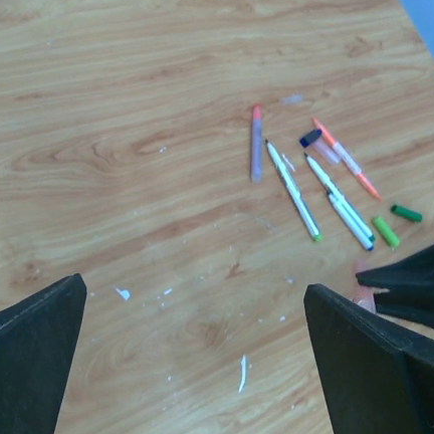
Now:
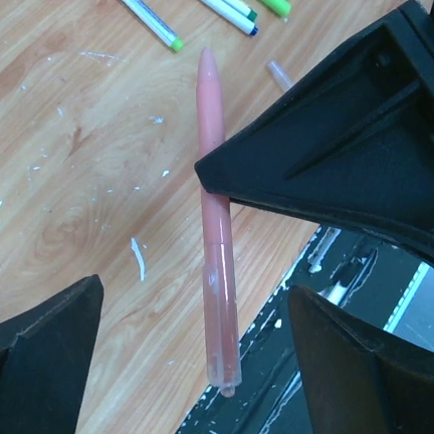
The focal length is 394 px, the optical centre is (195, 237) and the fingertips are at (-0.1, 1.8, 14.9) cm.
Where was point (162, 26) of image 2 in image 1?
[312, 222]
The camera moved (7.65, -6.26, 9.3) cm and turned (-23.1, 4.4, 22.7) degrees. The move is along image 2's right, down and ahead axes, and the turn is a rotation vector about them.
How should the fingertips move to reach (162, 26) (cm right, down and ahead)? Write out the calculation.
In image 1: (312, 222)
Lens distortion: small
Without the rotation = (312, 222) rotated by (23.1, -4.4, -22.7) degrees = (243, 12)
Parallax in x = 243 - 162 = 81 px
Pixels from centre = 243 - 195 = 48 px
Depth = (focal length · move right - pixels from centre · move ahead) / parallax = (394 · 7.65 - 48 · 9.3) / 81 = (3014.1 - 446.4) / 81 = 2567.7 / 81 = 31.7 cm
Right of the camera ≈ -2.7 cm
Down from the camera ≈ -17.2 cm
Offset = (right, down, depth) - fingertips = (-2.7, -17.2, 31.7) - (-0.1, 1.8, 14.9) = (-2.6, -19.0, 16.8) cm
If I closed now, would that point be between the fingertips? no
